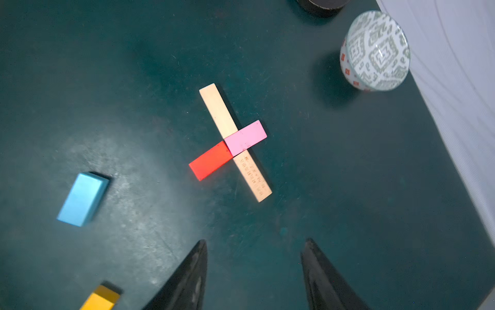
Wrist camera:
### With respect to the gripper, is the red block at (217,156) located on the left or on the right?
Left.

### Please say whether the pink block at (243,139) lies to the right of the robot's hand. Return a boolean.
False

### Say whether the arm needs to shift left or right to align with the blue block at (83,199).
Left.

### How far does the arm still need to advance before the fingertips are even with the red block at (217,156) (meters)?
0.169m.

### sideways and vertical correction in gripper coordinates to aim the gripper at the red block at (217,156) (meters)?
Left 0.050m, down 0.034m.

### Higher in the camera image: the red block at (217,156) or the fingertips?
The red block at (217,156).

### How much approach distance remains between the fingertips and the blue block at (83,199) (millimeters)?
112mm.

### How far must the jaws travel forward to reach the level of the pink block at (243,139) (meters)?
0.187m.

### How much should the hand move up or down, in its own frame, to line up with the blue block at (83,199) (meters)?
Down 0.063m.

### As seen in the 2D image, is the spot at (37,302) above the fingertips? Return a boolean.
False.

